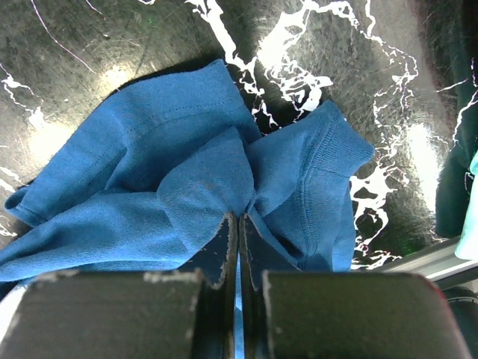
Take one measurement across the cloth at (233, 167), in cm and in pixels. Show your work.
Actual span ≈ 18.3 cm
Endpoints: (38, 176), (365, 161)
Span in pixels = √((365 - 38)² + (176 - 161)²) = 327 px
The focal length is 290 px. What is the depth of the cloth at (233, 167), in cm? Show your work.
Distance from the camera = focal length · actual span / span in pixels = 290 · 18.3 / 327 = 16.2 cm
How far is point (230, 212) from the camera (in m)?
0.136
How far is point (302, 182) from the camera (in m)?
0.154
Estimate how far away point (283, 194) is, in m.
0.151
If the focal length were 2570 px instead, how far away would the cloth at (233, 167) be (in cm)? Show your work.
Distance from the camera = focal length · actual span / span in pixels = 2570 · 18.3 / 327 = 143.8 cm
